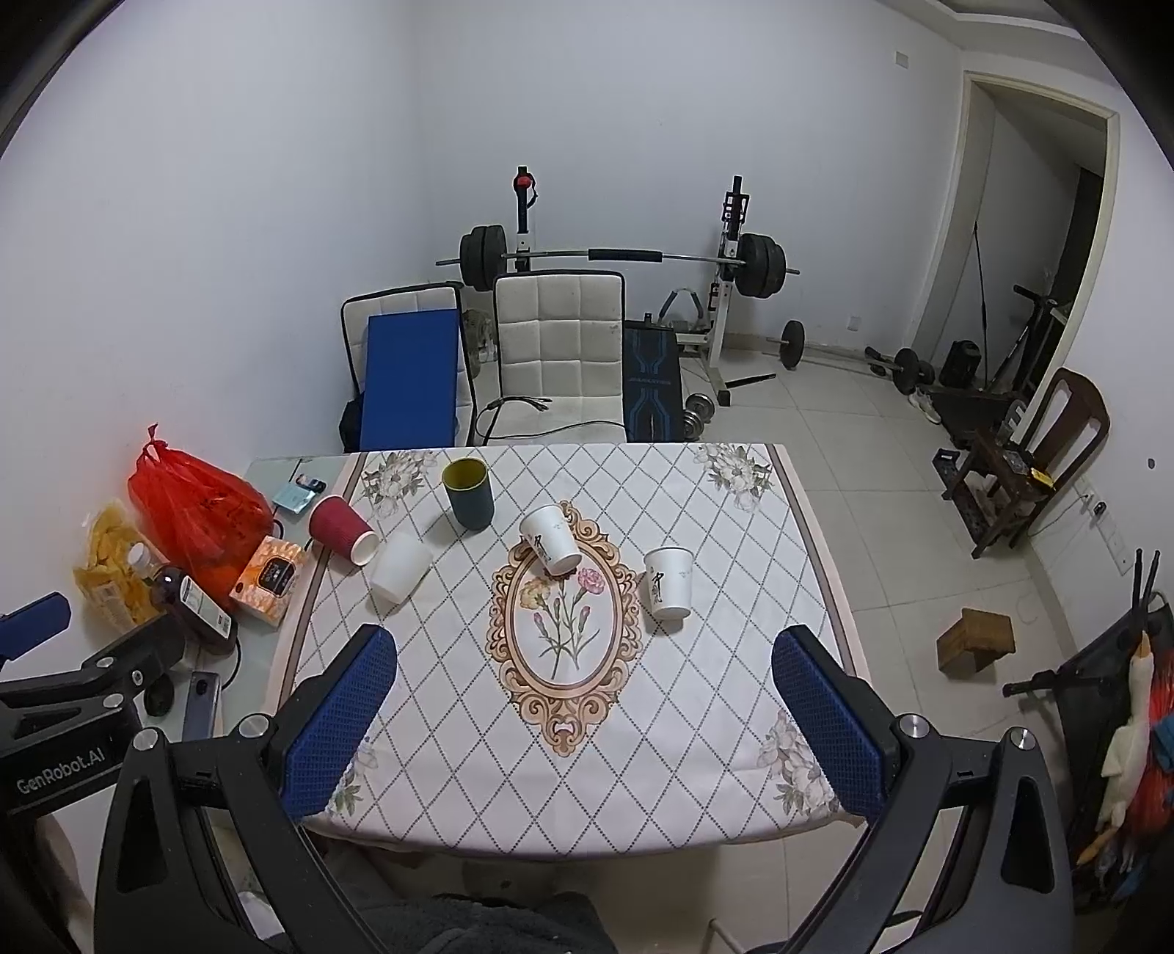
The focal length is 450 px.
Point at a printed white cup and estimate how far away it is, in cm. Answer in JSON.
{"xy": [551, 539], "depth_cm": 66.6}
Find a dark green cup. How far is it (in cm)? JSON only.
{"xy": [467, 494], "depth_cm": 67.8}
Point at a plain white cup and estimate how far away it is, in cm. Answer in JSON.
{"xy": [400, 567], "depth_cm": 62.8}
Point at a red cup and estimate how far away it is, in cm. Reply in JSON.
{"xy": [343, 529], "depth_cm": 65.8}
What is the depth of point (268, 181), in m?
0.699
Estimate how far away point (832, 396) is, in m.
2.365
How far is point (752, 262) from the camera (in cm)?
184.1
